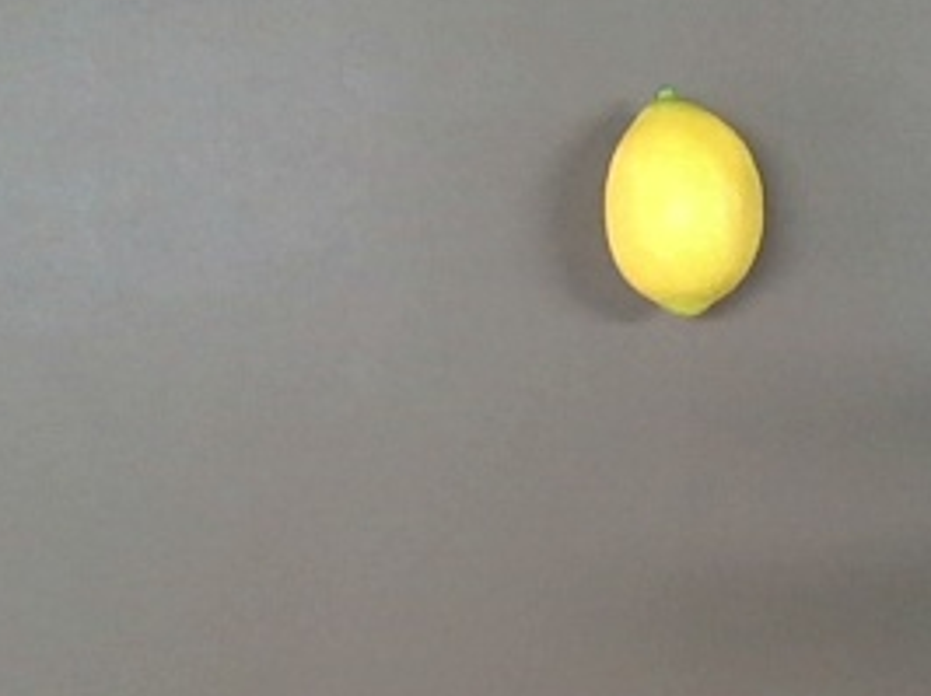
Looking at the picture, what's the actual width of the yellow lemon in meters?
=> 0.071 metres
